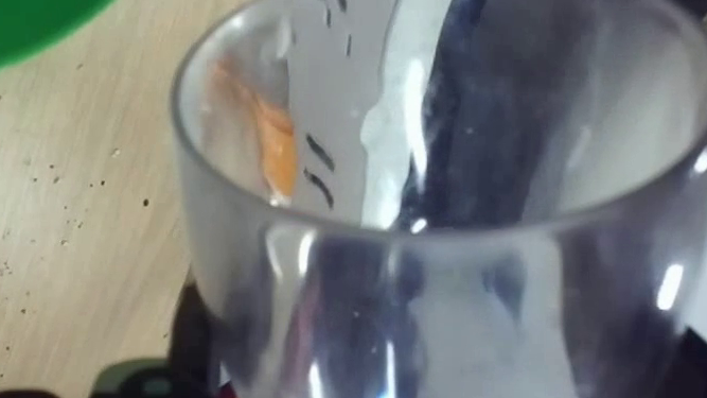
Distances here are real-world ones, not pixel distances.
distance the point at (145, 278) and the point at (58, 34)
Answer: ~29.2 cm
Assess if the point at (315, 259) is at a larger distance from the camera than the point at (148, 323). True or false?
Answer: false
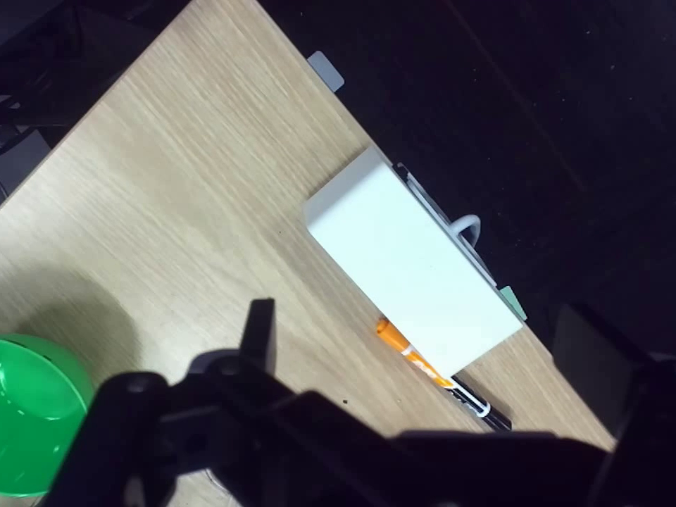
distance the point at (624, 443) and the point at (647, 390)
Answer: ~2.4 cm
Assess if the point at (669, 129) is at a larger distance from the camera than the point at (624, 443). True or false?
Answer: true
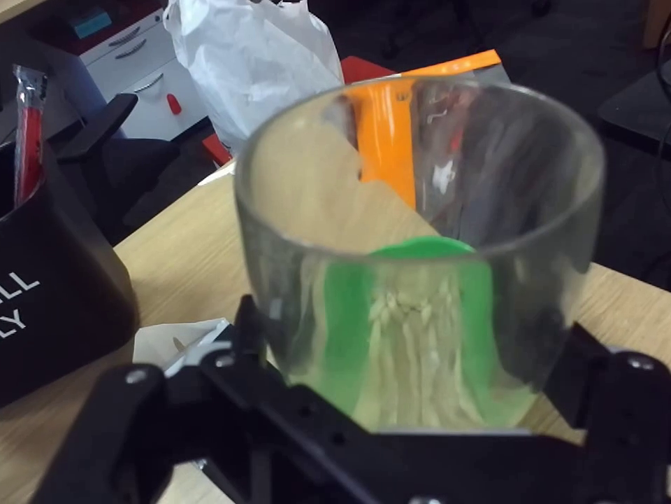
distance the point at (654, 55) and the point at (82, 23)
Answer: ~206.7 cm
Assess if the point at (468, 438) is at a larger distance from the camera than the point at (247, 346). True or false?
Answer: false
